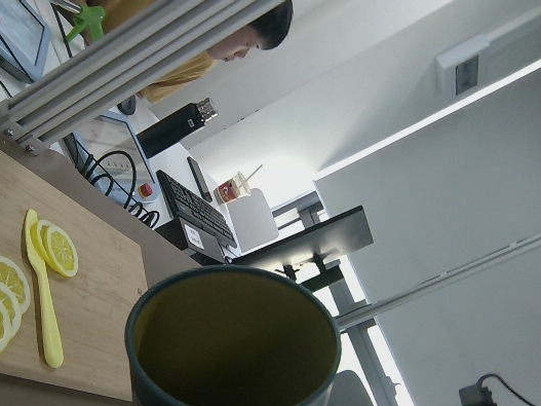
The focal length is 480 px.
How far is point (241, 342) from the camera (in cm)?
20.1
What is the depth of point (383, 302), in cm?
149.9
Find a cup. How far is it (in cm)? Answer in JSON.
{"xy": [234, 346], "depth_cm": 20.2}
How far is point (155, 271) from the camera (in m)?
0.78
